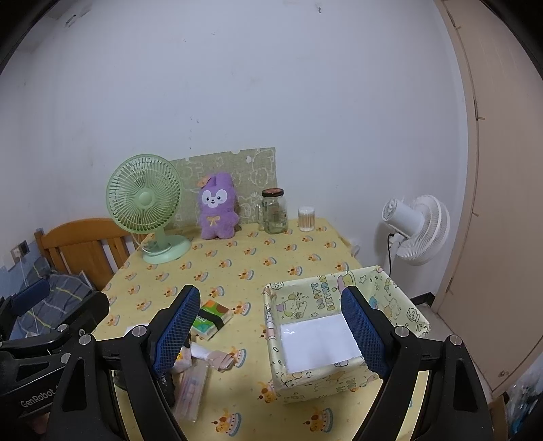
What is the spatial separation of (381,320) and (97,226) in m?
1.05

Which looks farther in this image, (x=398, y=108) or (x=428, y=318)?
(x=428, y=318)

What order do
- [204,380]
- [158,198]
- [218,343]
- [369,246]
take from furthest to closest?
[369,246] > [158,198] > [218,343] > [204,380]

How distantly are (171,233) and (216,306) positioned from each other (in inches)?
19.28

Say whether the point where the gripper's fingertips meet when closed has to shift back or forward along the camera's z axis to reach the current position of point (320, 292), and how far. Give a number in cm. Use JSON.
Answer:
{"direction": "forward", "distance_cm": 18.2}

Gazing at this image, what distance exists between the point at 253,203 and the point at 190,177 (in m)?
0.26

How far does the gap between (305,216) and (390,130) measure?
52.8 centimetres

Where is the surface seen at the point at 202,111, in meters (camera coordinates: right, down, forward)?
(-0.237, -0.426, 0.620)

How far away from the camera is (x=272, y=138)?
26.87 inches

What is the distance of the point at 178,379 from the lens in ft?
0.79

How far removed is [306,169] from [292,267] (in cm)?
39.7

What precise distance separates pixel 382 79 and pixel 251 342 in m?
0.98

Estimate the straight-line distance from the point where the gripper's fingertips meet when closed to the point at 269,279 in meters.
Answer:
0.35

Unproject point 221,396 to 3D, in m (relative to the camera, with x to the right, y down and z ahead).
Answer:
(-0.068, 0.229, 0.220)

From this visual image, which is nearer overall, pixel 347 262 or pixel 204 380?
pixel 204 380

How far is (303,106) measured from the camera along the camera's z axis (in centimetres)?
63.9

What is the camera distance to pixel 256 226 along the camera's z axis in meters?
0.77

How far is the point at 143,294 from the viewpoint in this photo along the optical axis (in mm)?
432

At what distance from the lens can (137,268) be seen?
53.9 centimetres

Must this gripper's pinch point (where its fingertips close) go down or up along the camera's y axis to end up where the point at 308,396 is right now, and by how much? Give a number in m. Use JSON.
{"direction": "down", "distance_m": 0.157}

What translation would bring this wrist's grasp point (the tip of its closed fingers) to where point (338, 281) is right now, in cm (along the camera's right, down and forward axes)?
(10.7, 4.1, 18.1)

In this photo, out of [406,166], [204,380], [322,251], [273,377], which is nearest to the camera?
[273,377]

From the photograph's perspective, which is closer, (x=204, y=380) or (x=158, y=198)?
(x=204, y=380)

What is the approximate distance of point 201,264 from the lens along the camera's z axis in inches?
21.76

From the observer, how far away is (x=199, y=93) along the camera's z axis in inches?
23.23

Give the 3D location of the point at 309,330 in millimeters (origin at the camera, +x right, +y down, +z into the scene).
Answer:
(65, 161, 313)

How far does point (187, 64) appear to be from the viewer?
1.744 ft
